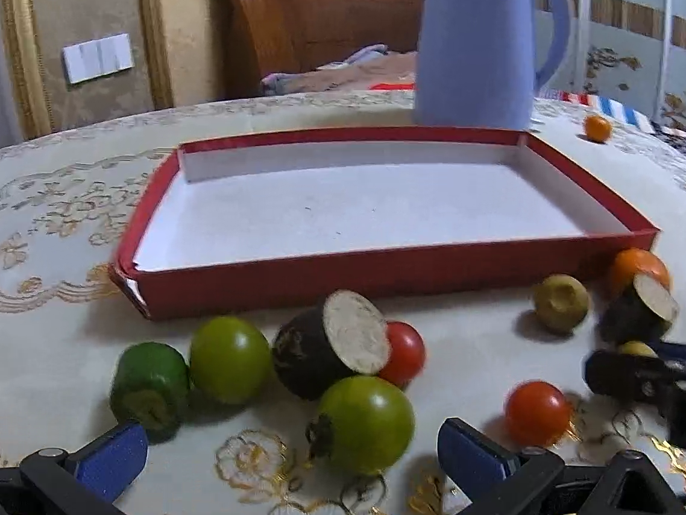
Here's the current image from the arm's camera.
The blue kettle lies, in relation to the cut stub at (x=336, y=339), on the right side of it in the image.
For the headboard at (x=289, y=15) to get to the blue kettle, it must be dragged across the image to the right.
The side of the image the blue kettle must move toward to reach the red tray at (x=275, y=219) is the left.
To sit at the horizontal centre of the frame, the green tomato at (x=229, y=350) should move right.
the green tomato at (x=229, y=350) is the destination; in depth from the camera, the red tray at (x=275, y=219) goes closer
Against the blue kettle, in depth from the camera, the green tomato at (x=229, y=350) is closer.
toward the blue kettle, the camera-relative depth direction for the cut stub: farther
